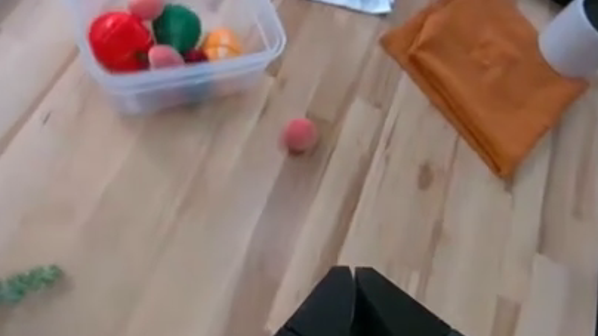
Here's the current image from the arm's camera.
Query: Find the real distance, not the image one, between the point at (237, 230) and the point at (176, 184). Answer in mm. Just the number.
Result: 70
Query: Between the point at (573, 165) and the point at (475, 113), what's the distance (mm)? Just the number.
Result: 164
Query: I need the depth offset of the point at (449, 230) relative to the point at (237, 230), please. Answer in mm. Just the number.
Result: 71
Query: Could you figure out which of the point at (126, 290) and the point at (573, 165) is farther away?
Result: point at (573, 165)
Query: Checking: how far is the point at (478, 25) from my camera right now (mm)? Just the number.
Result: 655
